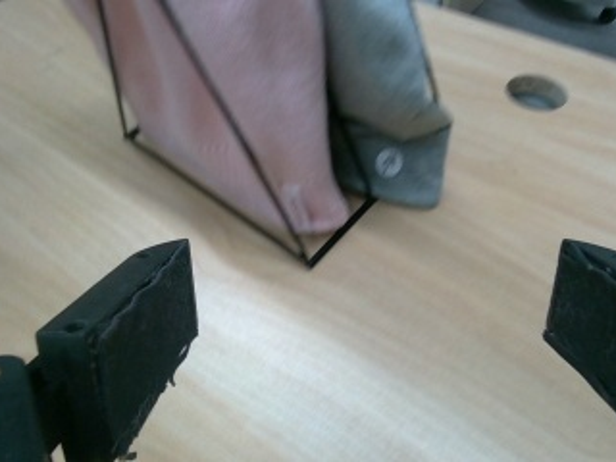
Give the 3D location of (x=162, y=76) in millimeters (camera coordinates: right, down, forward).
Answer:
(-78, -83, 230)

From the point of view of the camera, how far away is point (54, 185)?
1.011 feet

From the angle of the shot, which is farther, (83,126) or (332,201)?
(83,126)

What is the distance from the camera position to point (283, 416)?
203 millimetres

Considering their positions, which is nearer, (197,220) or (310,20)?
(310,20)

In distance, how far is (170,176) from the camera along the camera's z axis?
306 mm

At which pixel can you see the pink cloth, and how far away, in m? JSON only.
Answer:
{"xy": [270, 89], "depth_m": 0.198}

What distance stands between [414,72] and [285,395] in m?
0.171

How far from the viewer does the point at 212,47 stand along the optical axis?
19.1 cm

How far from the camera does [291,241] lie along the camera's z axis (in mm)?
263

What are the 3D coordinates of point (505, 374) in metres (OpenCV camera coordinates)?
(0.100, 0.073, 0.205)

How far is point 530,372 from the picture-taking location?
20.5 cm

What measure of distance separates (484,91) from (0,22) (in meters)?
0.496

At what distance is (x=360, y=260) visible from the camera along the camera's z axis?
252 mm

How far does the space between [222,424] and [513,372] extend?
14.7 cm

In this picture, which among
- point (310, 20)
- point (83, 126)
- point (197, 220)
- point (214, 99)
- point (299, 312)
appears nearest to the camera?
point (310, 20)

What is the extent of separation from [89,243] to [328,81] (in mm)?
181

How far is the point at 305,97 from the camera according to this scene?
20.3cm
